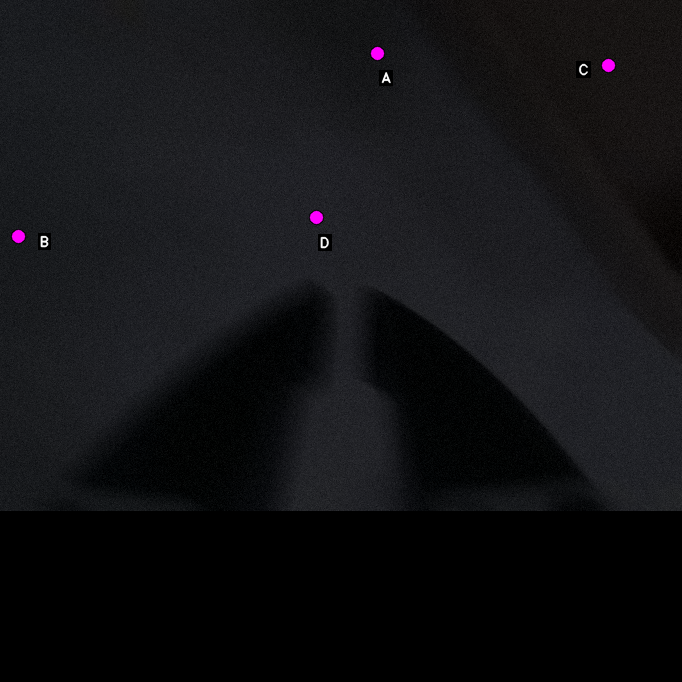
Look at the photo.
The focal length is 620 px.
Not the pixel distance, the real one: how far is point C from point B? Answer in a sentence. I'd say 168 mm.
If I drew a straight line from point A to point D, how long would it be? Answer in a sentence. I'd say 48 mm.
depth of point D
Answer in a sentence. The depth is 178 mm.
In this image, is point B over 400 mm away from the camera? no
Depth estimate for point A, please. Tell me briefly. About 169 mm from the camera.
